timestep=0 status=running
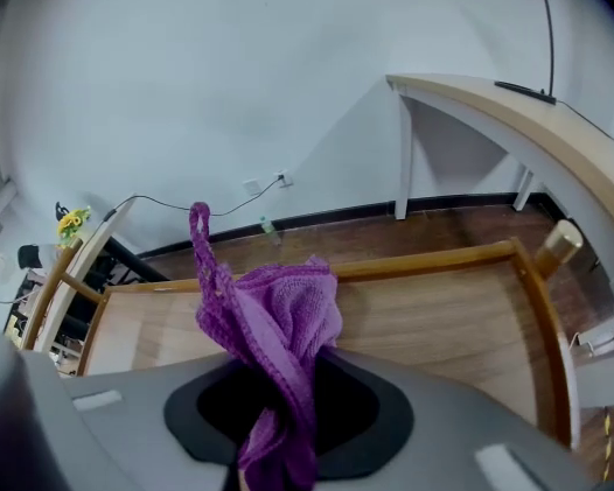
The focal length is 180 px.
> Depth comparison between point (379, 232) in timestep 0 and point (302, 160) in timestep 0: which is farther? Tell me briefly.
Looks like point (379, 232) in timestep 0.
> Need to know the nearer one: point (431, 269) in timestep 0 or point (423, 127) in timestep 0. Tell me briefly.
Closer: point (431, 269) in timestep 0
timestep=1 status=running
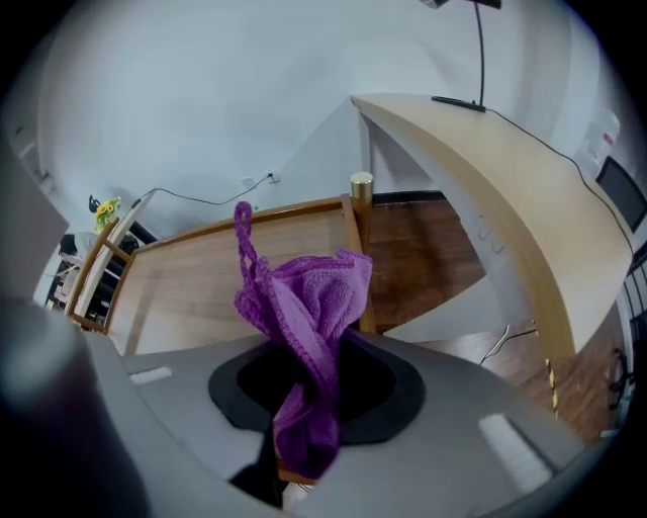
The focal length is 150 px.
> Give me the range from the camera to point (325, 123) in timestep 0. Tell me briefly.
26.0 inches or so.
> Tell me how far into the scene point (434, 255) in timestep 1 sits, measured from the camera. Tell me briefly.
Depth: 30.9 inches.
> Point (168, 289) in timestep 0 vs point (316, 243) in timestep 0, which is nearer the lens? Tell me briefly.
I'd say point (168, 289) in timestep 0.
